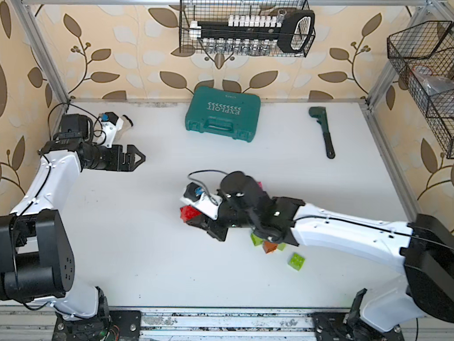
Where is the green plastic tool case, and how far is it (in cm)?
(226, 112), 112.9 cm
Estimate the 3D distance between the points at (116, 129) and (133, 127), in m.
0.333
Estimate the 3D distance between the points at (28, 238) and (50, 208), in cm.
6.0
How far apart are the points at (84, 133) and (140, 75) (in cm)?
49.2
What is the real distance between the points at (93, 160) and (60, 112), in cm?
61.2
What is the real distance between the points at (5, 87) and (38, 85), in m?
0.183
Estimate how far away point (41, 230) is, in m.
0.447
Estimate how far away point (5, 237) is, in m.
0.444
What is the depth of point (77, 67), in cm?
115.2
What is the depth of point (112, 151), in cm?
79.4
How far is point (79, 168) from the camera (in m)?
0.630
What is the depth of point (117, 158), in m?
0.782
